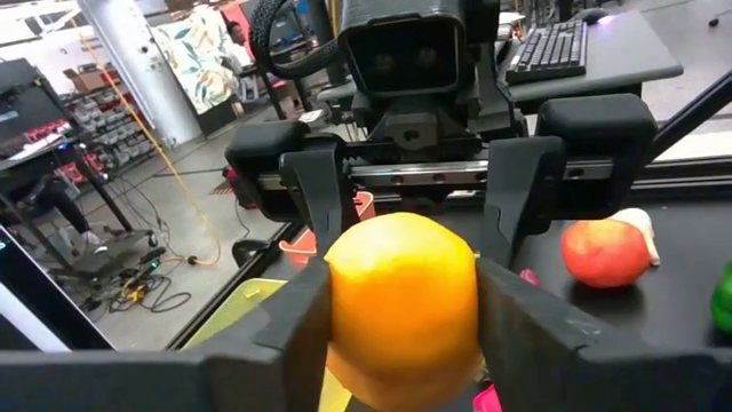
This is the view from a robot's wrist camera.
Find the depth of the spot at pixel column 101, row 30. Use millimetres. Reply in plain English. The distance from the camera to the spot at pixel column 101, row 30 is 4942 mm.
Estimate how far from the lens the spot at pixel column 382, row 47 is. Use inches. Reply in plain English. The spot at pixel column 382, row 47 is at a depth of 6 in.
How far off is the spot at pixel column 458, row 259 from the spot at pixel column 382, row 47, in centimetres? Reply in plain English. Going straight from the spot at pixel column 382, row 47 to the spot at pixel column 458, row 259 covers 10 cm.
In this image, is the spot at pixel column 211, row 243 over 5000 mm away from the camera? no
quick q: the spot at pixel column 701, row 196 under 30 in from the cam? yes
